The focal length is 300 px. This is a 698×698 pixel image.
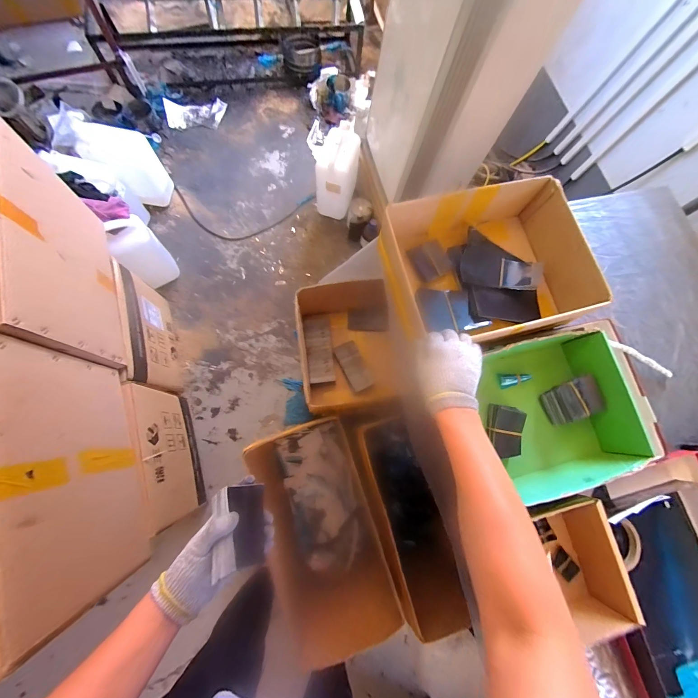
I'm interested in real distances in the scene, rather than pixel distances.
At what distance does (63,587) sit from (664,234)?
1.516m

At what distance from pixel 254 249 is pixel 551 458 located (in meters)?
1.406

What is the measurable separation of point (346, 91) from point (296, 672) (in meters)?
2.530

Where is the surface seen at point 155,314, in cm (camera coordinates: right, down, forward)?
(-74.8, -13.6, 116.4)

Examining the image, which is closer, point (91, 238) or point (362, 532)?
point (91, 238)

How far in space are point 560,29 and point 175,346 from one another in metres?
1.645

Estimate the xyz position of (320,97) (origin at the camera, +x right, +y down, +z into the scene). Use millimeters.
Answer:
(-168, -1479, 1764)

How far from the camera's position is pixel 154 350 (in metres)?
1.084

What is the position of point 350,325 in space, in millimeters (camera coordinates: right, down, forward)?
(4, -79, 998)

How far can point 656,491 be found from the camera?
1.845 ft

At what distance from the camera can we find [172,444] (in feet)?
3.278

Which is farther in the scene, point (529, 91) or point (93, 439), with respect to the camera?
point (529, 91)

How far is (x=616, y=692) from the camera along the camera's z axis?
512 mm

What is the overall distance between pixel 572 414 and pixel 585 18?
1599 mm

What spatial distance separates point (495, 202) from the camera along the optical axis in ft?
2.016

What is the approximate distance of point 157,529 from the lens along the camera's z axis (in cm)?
82.2

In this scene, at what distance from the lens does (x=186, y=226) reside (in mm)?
1460

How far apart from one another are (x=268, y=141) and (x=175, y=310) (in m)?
1.093

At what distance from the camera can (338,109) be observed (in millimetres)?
1752

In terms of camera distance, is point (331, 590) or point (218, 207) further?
point (218, 207)

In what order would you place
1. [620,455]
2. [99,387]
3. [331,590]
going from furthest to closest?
[331,590], [99,387], [620,455]

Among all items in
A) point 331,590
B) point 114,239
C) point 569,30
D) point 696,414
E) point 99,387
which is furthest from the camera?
point 569,30

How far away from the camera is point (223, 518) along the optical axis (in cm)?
39.2
